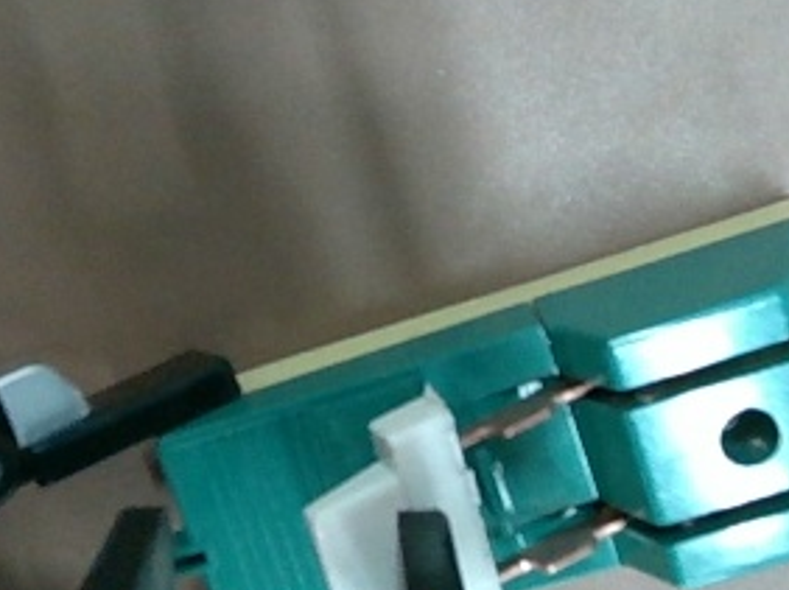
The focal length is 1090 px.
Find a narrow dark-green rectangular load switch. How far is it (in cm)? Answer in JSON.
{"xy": [667, 409], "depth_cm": 15.8}
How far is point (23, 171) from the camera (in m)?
0.204
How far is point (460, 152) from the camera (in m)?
0.200
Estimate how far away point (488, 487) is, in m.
0.176
